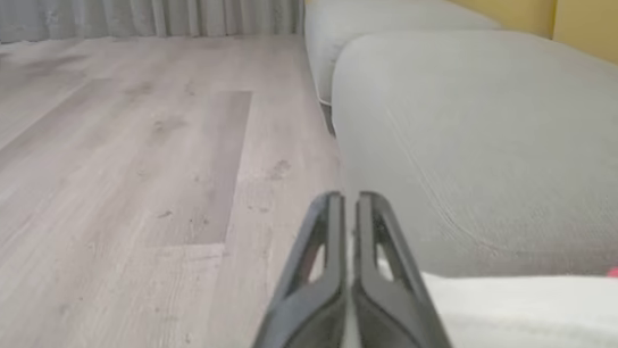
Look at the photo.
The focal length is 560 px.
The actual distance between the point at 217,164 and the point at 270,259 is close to 53.4 cm.
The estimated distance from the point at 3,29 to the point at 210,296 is 309.8 cm.
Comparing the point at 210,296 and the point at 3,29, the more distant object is the point at 3,29.
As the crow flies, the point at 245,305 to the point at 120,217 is 45.9 cm.
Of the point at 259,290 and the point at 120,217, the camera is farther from the point at 120,217.
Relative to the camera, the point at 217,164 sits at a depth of 155.4 cm.
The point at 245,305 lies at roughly 96.5 cm from the camera.
